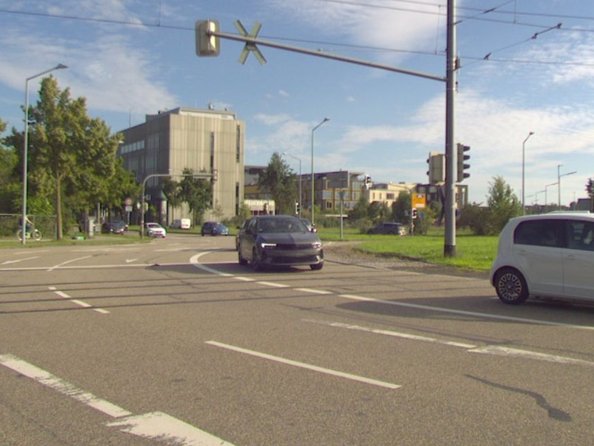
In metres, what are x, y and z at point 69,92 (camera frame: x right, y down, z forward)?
(-14.74, -8.24, 44.82)

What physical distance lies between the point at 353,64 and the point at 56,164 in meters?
31.2

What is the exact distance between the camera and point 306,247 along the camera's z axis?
1836cm

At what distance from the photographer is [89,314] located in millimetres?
10774

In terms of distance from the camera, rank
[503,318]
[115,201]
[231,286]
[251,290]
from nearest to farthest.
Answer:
[503,318], [251,290], [231,286], [115,201]

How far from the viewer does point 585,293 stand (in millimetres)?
10213

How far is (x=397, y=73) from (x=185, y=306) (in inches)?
448

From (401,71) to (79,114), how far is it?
2937 centimetres

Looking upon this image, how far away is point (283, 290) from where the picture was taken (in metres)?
13.7

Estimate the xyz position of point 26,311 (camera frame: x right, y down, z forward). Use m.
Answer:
(-4.26, 1.36, 11.01)

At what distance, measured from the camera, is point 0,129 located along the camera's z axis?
1407 inches

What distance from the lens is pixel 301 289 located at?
14235mm

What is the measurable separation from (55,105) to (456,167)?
30.3 m

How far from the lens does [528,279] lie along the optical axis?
1097cm

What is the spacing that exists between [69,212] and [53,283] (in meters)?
54.3

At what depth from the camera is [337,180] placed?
50451 millimetres

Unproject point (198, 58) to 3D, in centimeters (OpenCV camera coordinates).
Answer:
(-263, -426, 1846)

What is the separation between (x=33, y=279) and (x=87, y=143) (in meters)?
28.6

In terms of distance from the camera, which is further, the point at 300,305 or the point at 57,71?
the point at 57,71

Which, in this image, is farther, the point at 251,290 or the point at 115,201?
the point at 115,201

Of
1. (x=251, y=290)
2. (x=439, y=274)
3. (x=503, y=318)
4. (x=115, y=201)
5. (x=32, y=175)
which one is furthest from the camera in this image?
(x=115, y=201)

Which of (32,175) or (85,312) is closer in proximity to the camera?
(85,312)

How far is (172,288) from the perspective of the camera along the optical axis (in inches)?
577
